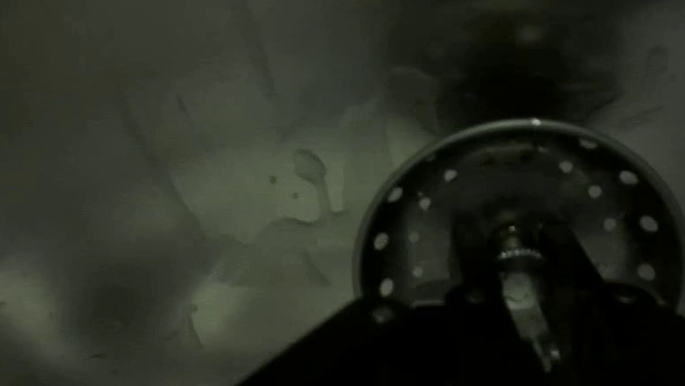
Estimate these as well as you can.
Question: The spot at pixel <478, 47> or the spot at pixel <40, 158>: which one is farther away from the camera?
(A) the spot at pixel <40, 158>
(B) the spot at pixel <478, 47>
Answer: (A)

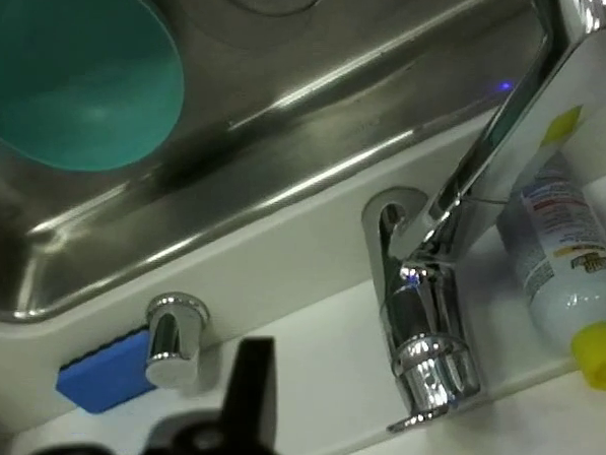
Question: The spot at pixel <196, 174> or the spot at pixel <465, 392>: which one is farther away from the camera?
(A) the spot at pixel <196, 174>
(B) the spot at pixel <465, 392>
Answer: (A)

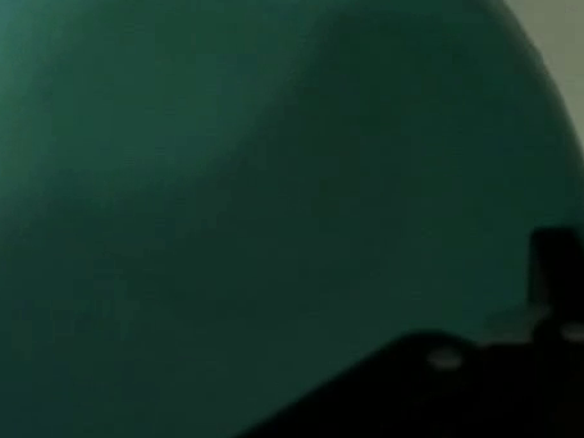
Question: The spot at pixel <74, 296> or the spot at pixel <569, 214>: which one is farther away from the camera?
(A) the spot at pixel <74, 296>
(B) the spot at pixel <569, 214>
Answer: (A)

